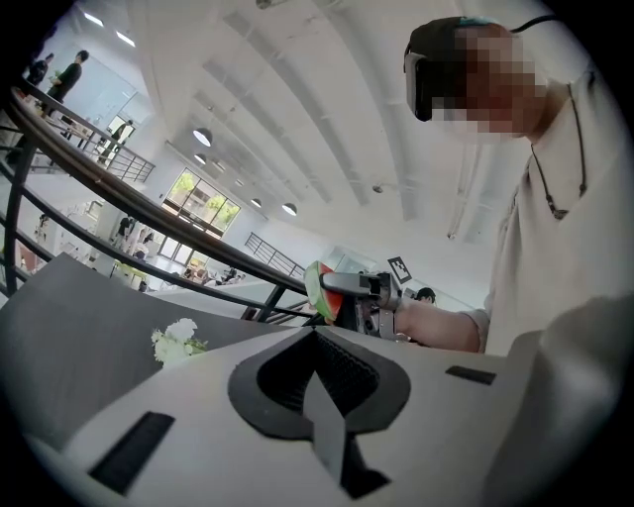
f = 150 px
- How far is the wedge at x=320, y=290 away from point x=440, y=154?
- The straight-line distance between the wedge at x=320, y=290 and point x=440, y=154 is 259 centimeters.
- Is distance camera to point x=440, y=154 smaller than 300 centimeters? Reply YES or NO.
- YES
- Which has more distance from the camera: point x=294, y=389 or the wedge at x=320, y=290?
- Of the wedge at x=320, y=290 and point x=294, y=389, the one sitting further away is the wedge at x=320, y=290.
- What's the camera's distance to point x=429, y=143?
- The distance from the camera to point x=429, y=143 comes out to 148 centimeters.
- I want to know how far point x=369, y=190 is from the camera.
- Point x=369, y=190 appears at a camera distance of 303 centimeters.
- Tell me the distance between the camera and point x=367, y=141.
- Point x=367, y=141 has a depth from the camera of 202 centimeters.
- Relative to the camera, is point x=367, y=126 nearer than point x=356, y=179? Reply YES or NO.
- YES
